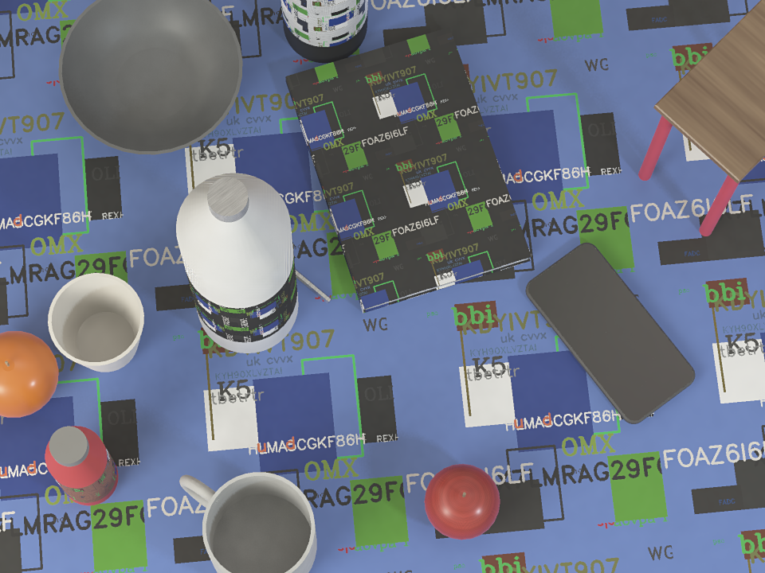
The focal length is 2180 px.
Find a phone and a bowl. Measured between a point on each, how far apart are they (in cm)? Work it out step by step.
Phone: at (610, 333), depth ≈ 188.2 cm
Bowl: at (150, 72), depth ≈ 194.4 cm
Gap across the image ≈ 46.6 cm
Depth gap = 194.4 - 188.2 = 6.2 cm
Distance = √(gap across the image² + depth gap²) = √(46.6² + 6.2²) = 47.0 cm
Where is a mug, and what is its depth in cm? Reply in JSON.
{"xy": [256, 524], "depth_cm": 183.9}
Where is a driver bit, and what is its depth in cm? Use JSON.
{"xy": [312, 286], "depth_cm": 189.3}
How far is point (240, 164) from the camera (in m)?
1.927
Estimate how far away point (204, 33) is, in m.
1.939
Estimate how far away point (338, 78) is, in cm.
193.5
